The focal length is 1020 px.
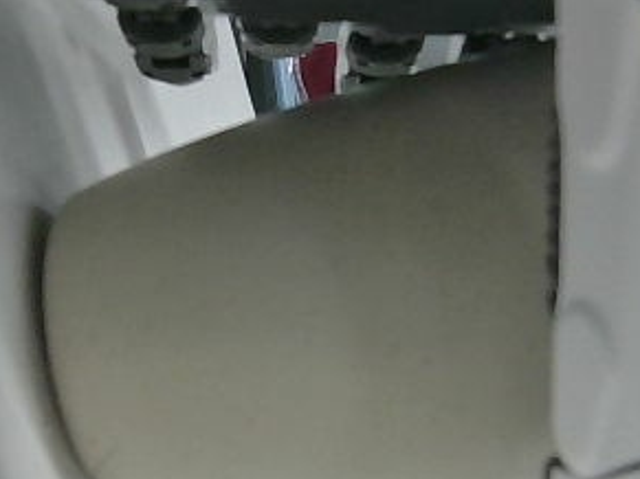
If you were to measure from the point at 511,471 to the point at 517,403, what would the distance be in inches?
0.40

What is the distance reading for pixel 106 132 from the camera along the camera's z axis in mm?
227

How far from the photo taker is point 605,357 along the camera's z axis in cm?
9.1

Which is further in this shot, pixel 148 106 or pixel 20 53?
pixel 148 106

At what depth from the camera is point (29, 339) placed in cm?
15.0

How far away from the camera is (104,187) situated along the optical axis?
160mm

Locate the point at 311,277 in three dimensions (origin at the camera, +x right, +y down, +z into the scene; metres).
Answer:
(-0.001, 0.005, 0.132)

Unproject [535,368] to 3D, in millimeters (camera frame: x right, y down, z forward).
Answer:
(26, 16, 123)

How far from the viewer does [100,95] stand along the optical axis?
228mm

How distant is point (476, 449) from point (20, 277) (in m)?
0.07

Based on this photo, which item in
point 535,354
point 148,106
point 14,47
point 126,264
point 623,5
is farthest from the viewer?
point 148,106

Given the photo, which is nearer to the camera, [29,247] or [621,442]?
[621,442]

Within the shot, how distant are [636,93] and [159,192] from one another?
3.32 inches

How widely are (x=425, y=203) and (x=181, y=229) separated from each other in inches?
1.41

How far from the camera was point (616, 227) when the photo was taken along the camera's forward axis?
3.36 inches

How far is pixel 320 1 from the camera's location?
0.339 feet

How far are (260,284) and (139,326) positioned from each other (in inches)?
0.78

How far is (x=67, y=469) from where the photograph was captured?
15.4 cm

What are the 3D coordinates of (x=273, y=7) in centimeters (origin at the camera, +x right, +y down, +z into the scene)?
(-0.5, -2.4, 10.5)

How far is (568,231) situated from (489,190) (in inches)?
1.38

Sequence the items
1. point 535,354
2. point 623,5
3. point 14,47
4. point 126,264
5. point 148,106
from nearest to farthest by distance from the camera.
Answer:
point 623,5 → point 535,354 → point 126,264 → point 14,47 → point 148,106

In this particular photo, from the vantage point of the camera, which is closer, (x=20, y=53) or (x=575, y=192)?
(x=575, y=192)

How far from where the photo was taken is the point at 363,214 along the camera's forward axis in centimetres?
13.1
